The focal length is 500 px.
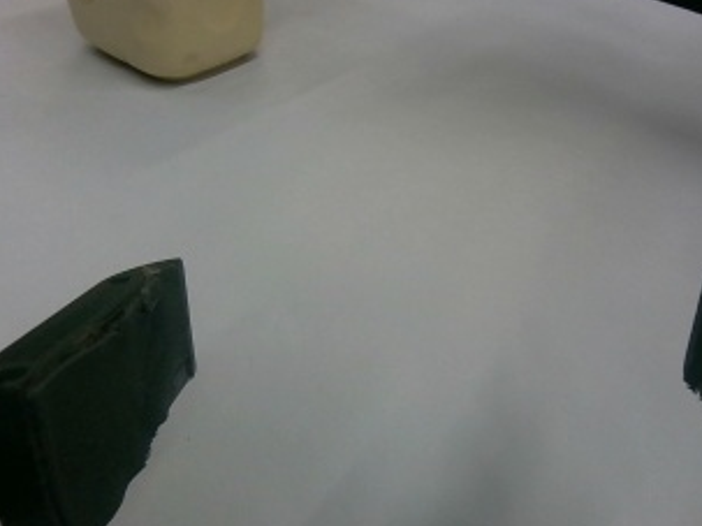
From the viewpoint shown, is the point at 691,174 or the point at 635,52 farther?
the point at 635,52

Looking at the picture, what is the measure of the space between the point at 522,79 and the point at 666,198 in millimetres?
129

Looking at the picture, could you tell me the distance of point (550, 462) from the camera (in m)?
0.15

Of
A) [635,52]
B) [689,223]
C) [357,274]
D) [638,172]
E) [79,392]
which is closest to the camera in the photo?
[79,392]

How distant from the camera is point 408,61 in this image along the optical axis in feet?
1.08

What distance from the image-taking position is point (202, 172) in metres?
0.23

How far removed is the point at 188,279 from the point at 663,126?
302 mm

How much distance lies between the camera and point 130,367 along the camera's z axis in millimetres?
75

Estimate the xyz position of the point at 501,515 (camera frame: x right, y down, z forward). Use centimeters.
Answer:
(4.2, 7.0, 13.6)

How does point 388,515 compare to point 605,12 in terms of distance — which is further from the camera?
point 605,12

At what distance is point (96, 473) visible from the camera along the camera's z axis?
0.222 ft

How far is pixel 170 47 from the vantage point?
257 millimetres

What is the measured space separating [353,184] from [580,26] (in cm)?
31.7

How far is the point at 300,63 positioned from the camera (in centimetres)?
30.9

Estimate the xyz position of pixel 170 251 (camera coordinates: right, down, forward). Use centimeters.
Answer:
(-6.7, -0.4, 19.3)

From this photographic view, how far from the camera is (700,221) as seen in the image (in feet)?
0.79

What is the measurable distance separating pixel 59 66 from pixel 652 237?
317 mm

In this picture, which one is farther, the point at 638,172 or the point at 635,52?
the point at 635,52

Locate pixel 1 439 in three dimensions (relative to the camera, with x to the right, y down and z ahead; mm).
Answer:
(-38, 19, 58)

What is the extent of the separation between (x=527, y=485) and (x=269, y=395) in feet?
0.27

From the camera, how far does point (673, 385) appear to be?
170 millimetres

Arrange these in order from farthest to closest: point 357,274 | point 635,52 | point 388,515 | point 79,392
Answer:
point 635,52, point 357,274, point 388,515, point 79,392

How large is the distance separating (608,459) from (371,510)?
0.08 m
